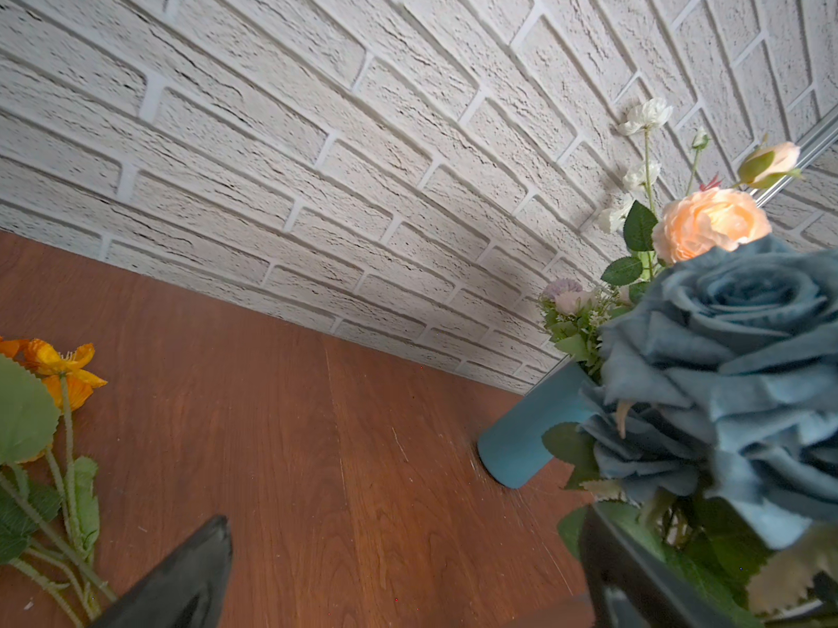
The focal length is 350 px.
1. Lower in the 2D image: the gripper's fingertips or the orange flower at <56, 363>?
In the 2D image, the gripper's fingertips appear lower than the orange flower at <56, 363>.
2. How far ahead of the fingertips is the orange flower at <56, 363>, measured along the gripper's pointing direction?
17.6 cm along the approach axis.
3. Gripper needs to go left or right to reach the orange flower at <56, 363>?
Confirmed: left.
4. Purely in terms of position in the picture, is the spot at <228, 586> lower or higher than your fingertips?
The spot at <228, 586> is lower in the picture.
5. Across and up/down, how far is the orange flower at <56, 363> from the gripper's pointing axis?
Move 27.2 cm to the left and 5.9 cm down.
